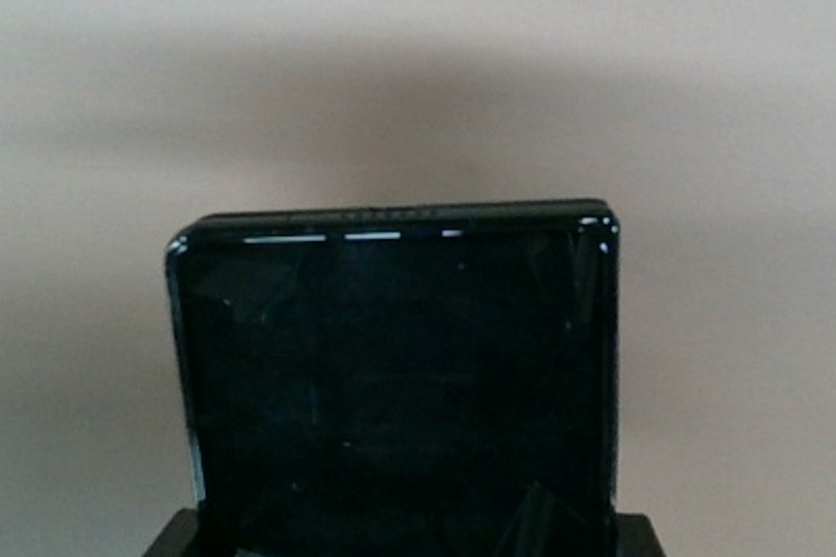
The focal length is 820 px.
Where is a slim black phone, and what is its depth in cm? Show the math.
Position in the image: (399, 369)
Edge pixels: (193, 465), (614, 465)
Size in pixels = 614 - 193 = 421 px
Physical size ~ 7.2 cm
Distance from the camera = focal length * physical size / size in pixels = 820 * 7.2 / 421 = 14.0 cm
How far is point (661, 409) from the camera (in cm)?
26.6
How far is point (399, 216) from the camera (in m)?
0.129
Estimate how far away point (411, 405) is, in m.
0.135
